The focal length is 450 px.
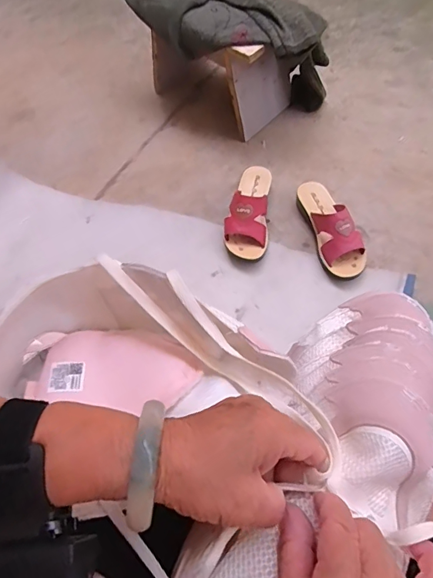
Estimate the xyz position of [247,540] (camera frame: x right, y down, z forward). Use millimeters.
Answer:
(19, 156, 279)

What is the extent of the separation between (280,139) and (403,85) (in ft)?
1.16

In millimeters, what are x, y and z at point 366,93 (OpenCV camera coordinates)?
(361, -472, 1087)

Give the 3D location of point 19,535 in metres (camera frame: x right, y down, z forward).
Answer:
(-0.100, 0.125, 0.228)

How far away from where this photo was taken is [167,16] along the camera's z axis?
911mm

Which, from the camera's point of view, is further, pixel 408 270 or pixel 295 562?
pixel 408 270

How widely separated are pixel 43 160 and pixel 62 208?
147 millimetres

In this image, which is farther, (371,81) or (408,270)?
(371,81)

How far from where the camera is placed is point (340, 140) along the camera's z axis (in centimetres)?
100.4

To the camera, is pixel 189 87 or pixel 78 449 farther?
pixel 189 87

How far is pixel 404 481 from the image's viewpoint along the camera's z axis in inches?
11.84

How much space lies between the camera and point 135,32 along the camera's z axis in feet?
4.14

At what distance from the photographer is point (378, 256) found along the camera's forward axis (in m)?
0.87

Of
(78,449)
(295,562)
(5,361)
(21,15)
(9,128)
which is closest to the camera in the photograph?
(78,449)

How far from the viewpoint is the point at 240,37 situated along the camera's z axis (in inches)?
33.21

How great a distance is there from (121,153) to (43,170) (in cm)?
18.1

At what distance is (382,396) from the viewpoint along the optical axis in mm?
308

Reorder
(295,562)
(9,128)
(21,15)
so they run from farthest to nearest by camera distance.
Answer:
1. (21,15)
2. (9,128)
3. (295,562)

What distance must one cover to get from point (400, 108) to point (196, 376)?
979mm

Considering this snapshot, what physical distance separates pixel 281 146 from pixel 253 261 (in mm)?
304

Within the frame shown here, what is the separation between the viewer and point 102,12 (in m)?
1.28

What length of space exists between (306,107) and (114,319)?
888 mm

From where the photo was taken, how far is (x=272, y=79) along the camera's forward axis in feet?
3.21
